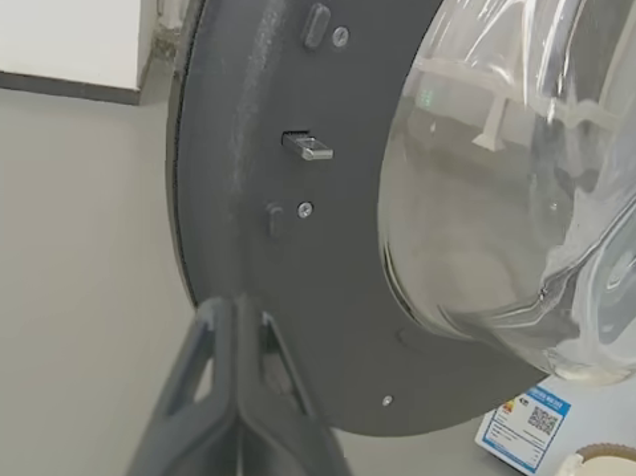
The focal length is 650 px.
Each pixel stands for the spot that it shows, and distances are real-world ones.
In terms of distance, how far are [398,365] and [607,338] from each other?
11.8 centimetres

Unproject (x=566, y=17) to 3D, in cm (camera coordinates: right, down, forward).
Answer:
(9.8, -8.8, 26.1)

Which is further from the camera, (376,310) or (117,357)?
(117,357)

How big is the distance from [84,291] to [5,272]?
4.65 inches

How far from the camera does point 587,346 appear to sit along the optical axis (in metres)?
0.304

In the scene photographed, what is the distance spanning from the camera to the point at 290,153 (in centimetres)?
26.4

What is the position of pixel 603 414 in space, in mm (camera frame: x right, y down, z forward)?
(274, 171, 662)

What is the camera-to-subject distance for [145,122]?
148.6 cm

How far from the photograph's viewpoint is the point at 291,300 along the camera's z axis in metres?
0.305

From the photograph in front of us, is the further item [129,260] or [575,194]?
[129,260]

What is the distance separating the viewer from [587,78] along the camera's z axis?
0.871 ft

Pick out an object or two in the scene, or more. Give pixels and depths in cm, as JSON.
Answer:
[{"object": "door", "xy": [325, 135], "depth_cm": 27.0}]

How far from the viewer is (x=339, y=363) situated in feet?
1.151

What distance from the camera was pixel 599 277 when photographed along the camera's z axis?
295 millimetres

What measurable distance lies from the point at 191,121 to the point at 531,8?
0.474ft

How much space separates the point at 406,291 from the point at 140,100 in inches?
56.11

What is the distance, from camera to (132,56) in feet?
5.212
